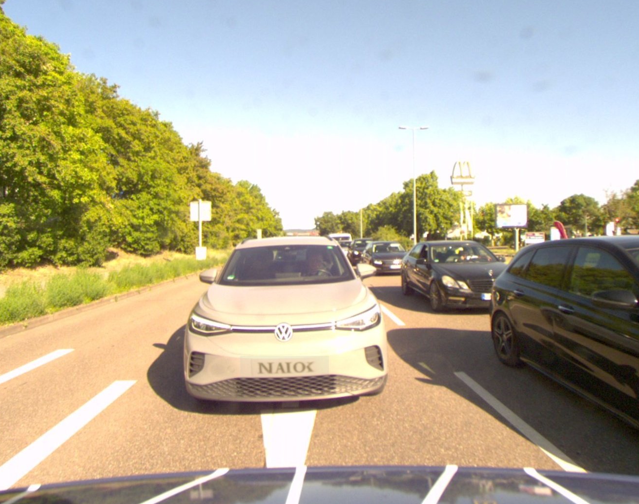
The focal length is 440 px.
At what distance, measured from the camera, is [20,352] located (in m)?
7.26

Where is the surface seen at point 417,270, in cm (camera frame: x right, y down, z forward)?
(233, 45, 1099)

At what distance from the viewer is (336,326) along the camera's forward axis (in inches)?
153

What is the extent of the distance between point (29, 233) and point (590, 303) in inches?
749

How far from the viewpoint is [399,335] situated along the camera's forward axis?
7789mm

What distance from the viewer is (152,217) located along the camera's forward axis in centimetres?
2859

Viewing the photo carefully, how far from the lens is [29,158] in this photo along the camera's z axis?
46.1 feet

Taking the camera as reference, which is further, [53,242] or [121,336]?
[53,242]

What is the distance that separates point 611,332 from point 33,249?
62.8 ft

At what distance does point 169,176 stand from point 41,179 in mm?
15137

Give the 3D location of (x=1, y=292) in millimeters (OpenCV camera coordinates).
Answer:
(-9822, 1242, 13249)

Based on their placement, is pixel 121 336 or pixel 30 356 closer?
pixel 30 356

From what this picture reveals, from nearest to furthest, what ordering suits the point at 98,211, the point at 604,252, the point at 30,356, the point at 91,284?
1. the point at 604,252
2. the point at 30,356
3. the point at 91,284
4. the point at 98,211

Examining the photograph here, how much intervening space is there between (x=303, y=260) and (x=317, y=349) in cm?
186

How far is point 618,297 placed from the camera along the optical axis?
17.0ft

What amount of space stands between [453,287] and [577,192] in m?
67.8

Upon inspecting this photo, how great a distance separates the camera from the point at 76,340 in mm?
8014

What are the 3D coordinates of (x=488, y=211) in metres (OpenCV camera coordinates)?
(29.27, -7.15, 79.30)

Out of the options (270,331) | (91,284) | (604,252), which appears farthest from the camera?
(91,284)

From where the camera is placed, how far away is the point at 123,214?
2206cm

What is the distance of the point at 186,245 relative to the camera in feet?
130

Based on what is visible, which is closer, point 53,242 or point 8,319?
point 8,319

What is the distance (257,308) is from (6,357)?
5245 mm
